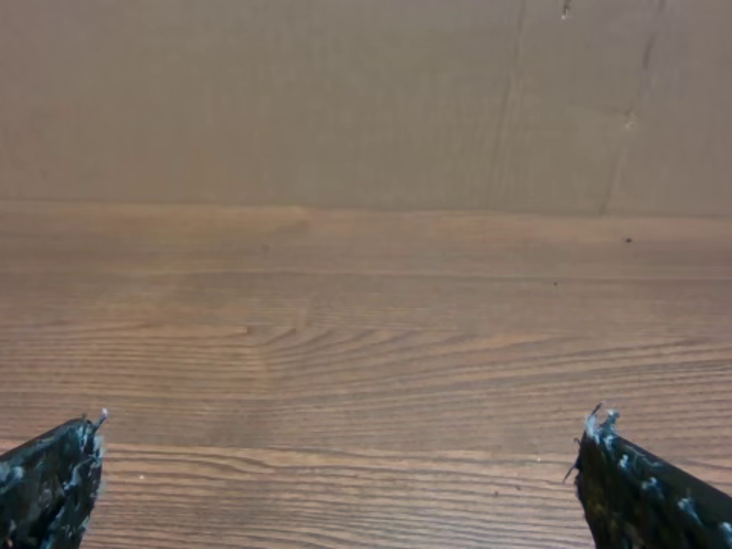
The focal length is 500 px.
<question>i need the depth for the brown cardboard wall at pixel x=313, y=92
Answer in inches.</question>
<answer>It's about 22.0 inches away.</answer>
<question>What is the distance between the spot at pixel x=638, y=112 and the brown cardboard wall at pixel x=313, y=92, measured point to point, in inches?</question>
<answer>Somewhere around 14.6 inches.</answer>
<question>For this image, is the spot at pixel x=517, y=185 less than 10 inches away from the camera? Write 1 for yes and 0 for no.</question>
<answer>0</answer>
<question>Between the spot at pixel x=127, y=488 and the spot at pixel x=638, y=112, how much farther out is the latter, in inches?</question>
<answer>12.0 inches more distance.</answer>
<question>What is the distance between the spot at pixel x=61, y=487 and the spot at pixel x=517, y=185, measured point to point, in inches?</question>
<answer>Close to 23.8 inches.</answer>
